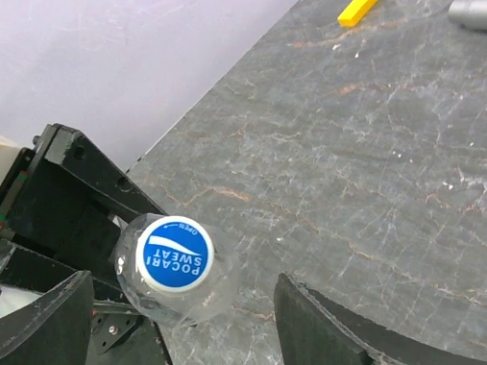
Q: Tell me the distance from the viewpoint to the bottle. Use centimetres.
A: The depth is 15 centimetres.
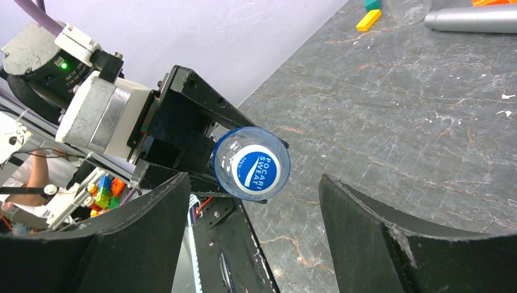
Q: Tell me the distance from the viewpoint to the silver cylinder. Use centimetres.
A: The depth is 34 centimetres.
